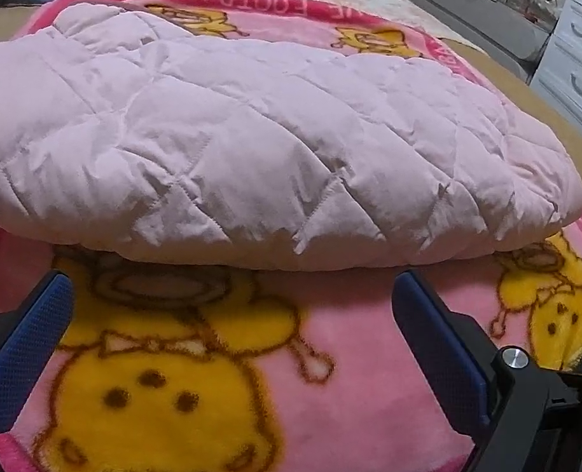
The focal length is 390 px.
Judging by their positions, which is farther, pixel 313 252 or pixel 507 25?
pixel 507 25

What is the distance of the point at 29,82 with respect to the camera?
187 mm

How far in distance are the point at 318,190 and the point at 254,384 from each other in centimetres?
12.5

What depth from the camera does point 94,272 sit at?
0.784 ft

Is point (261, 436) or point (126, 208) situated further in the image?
point (261, 436)

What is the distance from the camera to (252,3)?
2.362 ft

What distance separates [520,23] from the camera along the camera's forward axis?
1420 mm

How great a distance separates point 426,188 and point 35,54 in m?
0.295

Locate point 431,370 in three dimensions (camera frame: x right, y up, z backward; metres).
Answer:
(0.039, -0.037, -0.098)

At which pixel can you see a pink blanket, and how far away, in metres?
(231, 398), 0.222 metres

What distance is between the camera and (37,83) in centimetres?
19.0

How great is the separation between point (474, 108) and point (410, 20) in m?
0.871

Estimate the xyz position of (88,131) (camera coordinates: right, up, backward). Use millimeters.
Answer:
(-114, 57, -194)

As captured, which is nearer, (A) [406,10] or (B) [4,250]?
(B) [4,250]

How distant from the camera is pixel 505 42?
153.0 centimetres

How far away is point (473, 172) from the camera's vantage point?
0.914 feet

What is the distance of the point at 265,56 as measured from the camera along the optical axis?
11.73 inches

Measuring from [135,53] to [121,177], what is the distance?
160 millimetres
